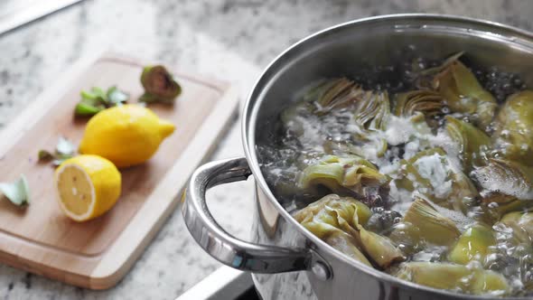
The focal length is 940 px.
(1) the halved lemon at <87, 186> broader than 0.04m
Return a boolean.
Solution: true
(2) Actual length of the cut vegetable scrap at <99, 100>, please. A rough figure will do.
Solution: ~0.05m
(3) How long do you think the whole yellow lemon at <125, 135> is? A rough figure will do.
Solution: ~0.08m
